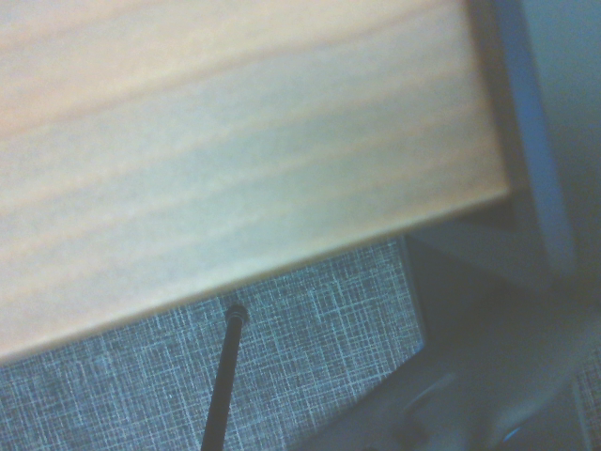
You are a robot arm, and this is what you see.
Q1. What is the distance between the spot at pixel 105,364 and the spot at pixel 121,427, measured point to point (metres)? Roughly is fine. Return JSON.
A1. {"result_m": 0.09}

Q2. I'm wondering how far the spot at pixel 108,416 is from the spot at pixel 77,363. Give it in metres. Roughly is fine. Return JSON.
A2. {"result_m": 0.08}

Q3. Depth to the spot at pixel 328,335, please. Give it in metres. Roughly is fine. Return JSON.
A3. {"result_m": 0.76}

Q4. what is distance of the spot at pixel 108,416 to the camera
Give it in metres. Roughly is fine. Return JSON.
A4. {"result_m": 0.77}

